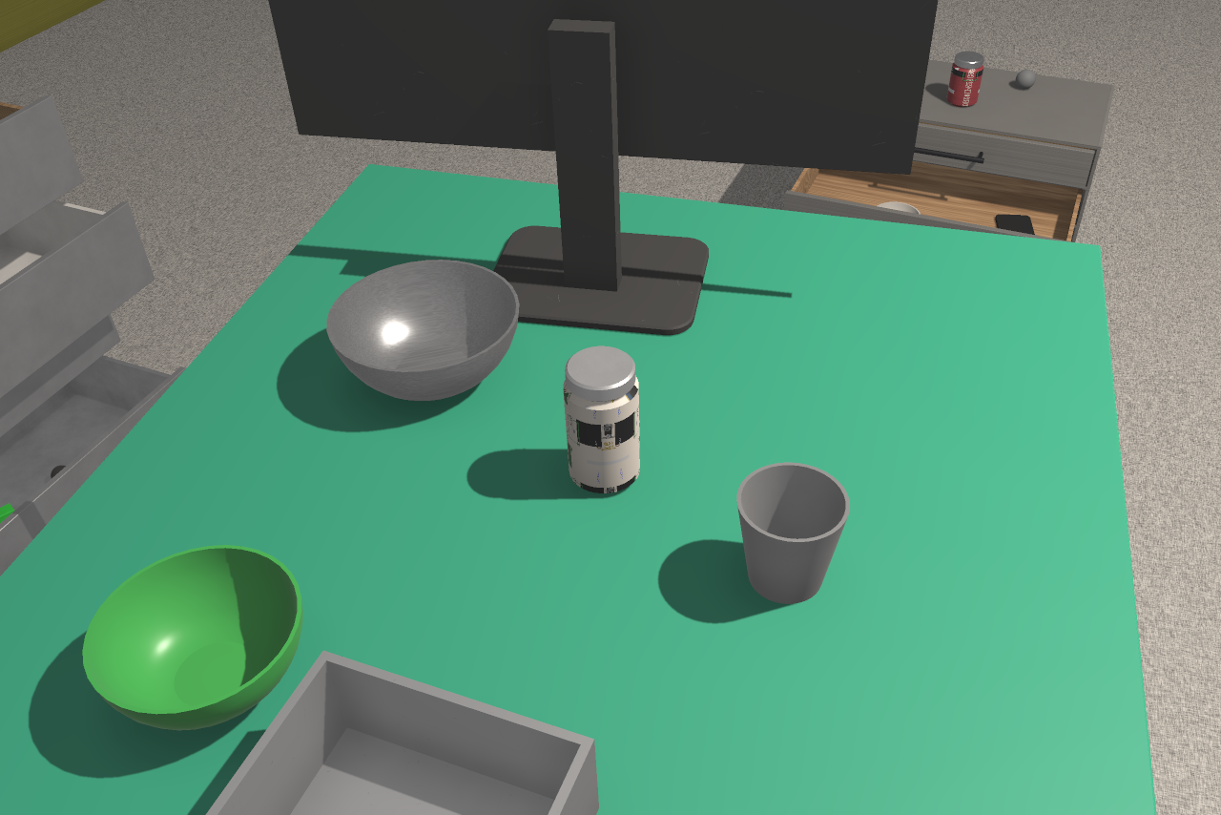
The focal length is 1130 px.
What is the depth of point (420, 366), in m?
1.073
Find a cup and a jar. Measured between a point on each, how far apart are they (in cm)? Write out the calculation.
Cup: at (795, 515), depth ≈ 86.6 cm
Jar: at (602, 419), depth ≈ 88.0 cm
Gap in the image plane ≈ 16.6 cm
Depth gap = 88.0 − 86.6 = 1.4 cm
Straight-line distance = √(gap in the image plane² + depth gap²) = √(16.6² + 1.4²) = 16.7 cm
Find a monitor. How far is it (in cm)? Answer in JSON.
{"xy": [611, 106], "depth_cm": 102.0}
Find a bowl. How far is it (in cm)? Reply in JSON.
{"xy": [424, 327], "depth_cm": 110.5}
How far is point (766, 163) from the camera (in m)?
1.055
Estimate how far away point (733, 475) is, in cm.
95.3
